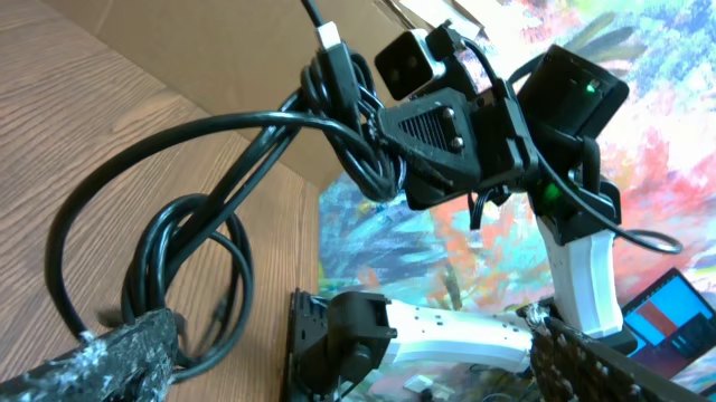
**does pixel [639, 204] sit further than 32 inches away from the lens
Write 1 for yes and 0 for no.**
1

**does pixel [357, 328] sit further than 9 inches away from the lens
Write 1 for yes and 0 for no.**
1

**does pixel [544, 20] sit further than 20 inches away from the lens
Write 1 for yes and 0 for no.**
1

